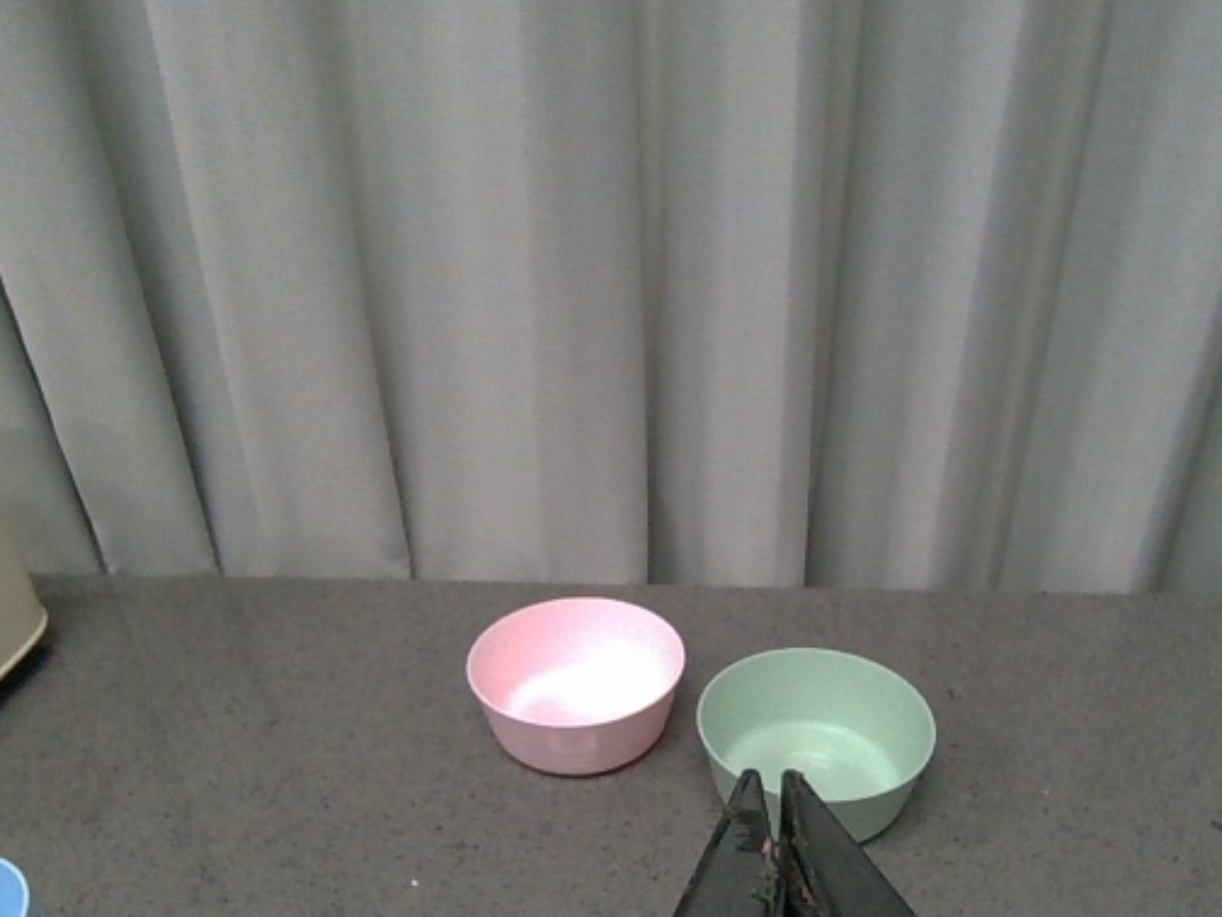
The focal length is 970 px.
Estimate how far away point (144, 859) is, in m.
0.471
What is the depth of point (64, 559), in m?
0.707
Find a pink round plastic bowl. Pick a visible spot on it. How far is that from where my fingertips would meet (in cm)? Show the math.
Where the fingertips would meet: pixel (741, 796), depth: about 10.0 cm
Pink round plastic bowl: pixel (575, 675), depth: about 58.7 cm
Forward = object depth - fingertip depth = 58.7 - 10.0 = 48.7 cm
Right of the fingertips: about -6.2 cm
Down from the fingertips: about 3.6 cm
Distance = sqrt(forward^2 + right^2 + down^2) = sqrt(48.7^2 + (-6.2)^2 + 3.6^2) = 49.2 cm
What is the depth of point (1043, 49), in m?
0.529
